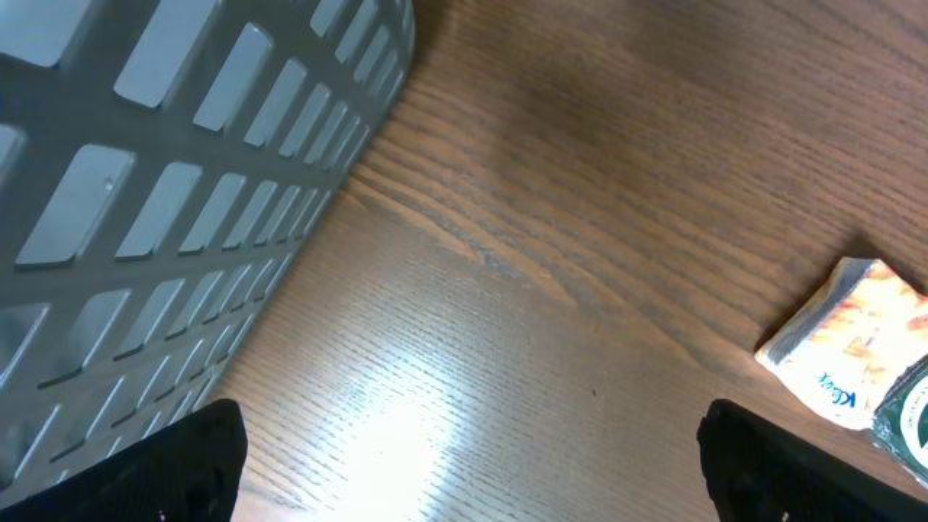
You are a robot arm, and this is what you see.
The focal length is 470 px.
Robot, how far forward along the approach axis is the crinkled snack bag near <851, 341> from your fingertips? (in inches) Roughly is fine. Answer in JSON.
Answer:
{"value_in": 5}
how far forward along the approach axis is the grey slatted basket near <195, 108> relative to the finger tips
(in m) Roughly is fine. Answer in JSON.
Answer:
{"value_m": 0.05}
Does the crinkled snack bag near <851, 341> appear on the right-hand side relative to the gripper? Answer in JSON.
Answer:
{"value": true}
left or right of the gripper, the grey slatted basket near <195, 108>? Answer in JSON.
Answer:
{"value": "left"}
